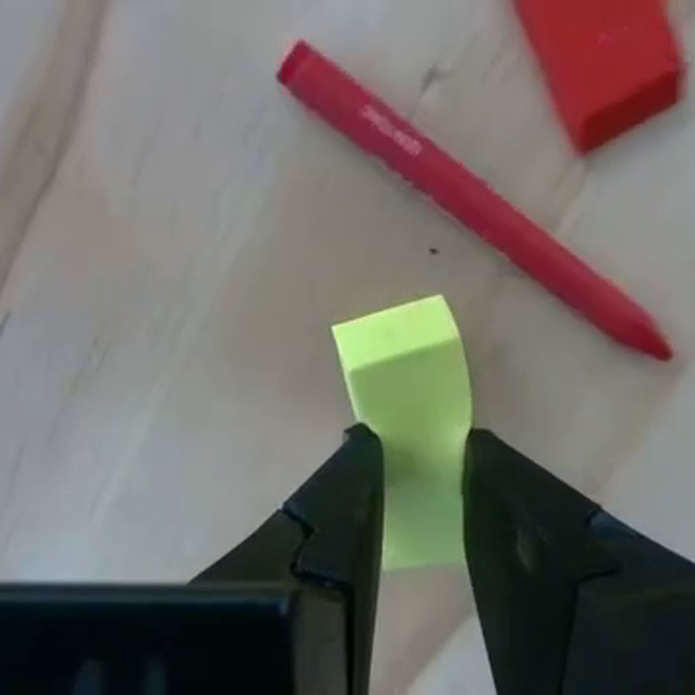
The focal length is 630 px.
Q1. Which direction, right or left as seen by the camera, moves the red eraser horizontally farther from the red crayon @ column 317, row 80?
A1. Right.

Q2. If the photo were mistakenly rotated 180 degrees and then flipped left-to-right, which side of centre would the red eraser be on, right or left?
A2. Right.

